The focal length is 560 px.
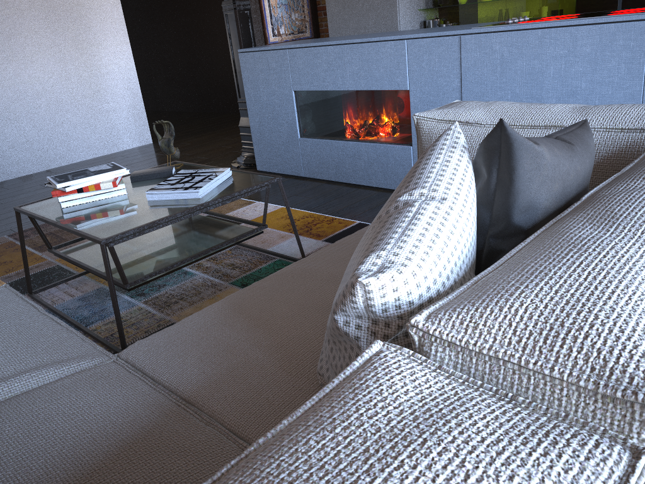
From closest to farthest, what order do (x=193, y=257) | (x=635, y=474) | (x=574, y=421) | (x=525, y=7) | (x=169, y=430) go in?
(x=635, y=474), (x=574, y=421), (x=169, y=430), (x=193, y=257), (x=525, y=7)

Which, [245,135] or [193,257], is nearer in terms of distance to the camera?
[193,257]

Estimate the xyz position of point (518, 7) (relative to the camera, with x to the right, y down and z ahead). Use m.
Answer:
(1.74, -2.11, 4.94)

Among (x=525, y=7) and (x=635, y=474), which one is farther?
(x=525, y=7)

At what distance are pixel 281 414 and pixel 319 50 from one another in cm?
272

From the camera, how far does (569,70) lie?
7.64 feet

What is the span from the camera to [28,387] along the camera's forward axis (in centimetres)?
105

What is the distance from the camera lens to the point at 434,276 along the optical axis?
0.68 metres

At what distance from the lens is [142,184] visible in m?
2.34

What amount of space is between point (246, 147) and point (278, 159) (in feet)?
1.82

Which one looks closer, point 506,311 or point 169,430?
point 506,311

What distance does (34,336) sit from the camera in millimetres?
1230

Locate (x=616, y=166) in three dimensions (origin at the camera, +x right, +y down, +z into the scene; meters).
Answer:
(0.71, -0.19, 1.35)

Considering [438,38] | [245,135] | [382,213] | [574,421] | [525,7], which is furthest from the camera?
[525,7]

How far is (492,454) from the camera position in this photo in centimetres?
40

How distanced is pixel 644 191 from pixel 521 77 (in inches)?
70.7

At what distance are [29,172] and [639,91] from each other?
4683 mm

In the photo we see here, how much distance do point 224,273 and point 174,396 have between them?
1.39 metres

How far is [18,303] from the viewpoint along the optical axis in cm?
145

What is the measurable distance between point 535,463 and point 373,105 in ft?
9.48

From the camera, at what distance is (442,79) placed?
275cm

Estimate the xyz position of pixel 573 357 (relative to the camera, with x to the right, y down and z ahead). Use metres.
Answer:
(0.22, 0.10, 0.50)

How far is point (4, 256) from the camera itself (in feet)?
9.56
